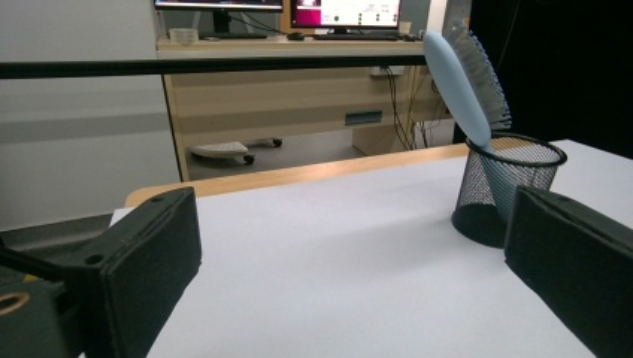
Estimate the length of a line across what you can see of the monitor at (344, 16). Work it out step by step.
True size ~ 60.3 cm
Edge pixels: (291, 16), (399, 16)
Size in pixels = 399 - 291 = 108 px
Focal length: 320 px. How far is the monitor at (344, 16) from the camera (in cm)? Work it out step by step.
Distance = focal length * true size / size in pixels = 320 * 60.3 / 108 = 178.7 cm
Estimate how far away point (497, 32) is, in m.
1.340
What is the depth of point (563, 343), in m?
0.232
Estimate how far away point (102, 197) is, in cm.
133.0
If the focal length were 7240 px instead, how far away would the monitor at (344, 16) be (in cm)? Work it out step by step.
Distance = focal length * true size / size in pixels = 7240 * 60.3 / 108 = 4042.3 cm
